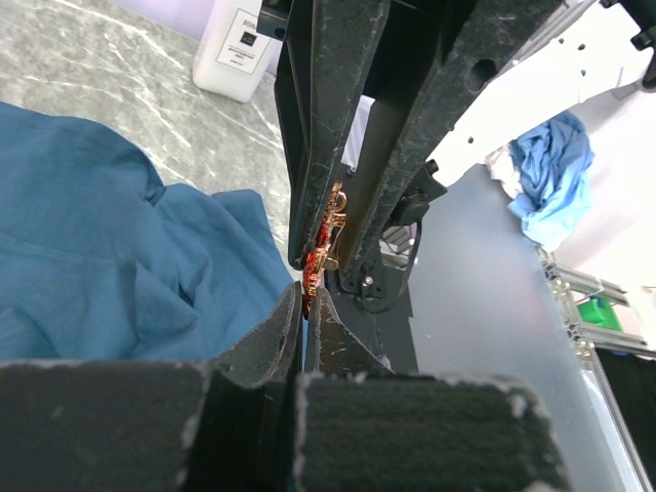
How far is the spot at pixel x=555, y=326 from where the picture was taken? Around 69.0 centimetres
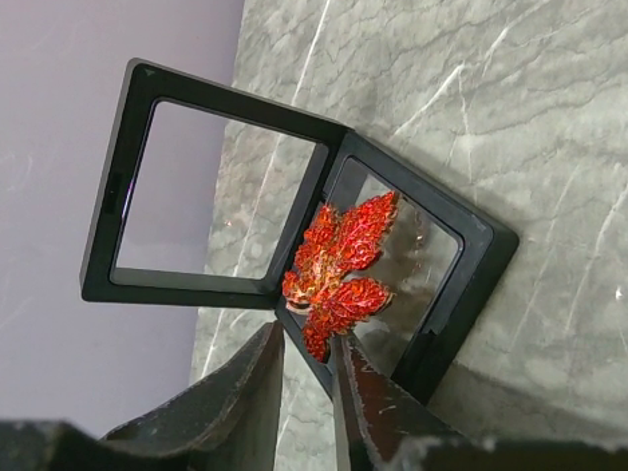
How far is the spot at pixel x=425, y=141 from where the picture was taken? Around 14.9 centimetres
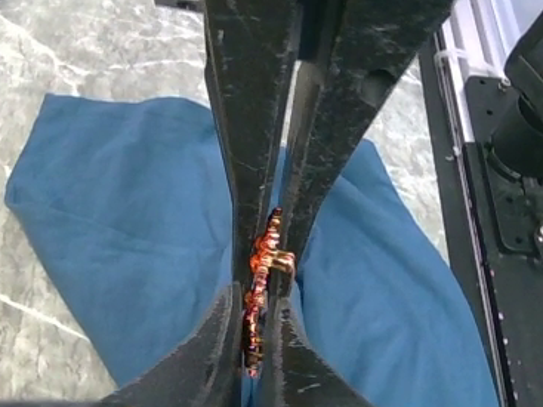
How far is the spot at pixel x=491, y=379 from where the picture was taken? Around 40.5 centimetres
